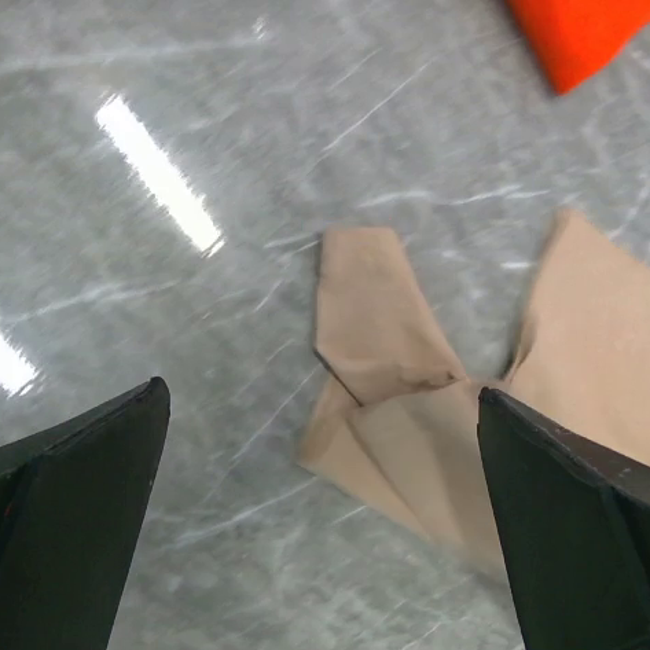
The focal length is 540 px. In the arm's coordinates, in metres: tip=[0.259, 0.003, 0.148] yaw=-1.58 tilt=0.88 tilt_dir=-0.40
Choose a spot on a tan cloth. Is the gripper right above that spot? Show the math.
Tan cloth: pixel (621, 360)
Spot straight below the gripper: (221, 345)
Gap right in the picture ≈ 0.280 m
Gap up in the picture ≈ -0.021 m
Picture right, in the arm's axes = (cos(yaw), sin(yaw)) = (cos(-1.58), sin(-1.58)) = (-0.009, -1.000)
Picture up, in the arm's axes = (-sin(yaw), cos(yaw)) = (1.000, -0.009)
Move = gap right * picture right + gap up * picture up = 0.280 * (-0.009, -1.000) + (-0.021) * (1.000, -0.009) = (-0.024, -0.280) m
Target = tip + move = (0.259, 0.003) + (-0.024, -0.280) = (0.235, -0.277) m
Distance to move = sqrt((-0.024)^2 + (-0.280)^2) = 0.281 m
Lined up (within 0.02 m)? 0.281 >= 0.02, so no
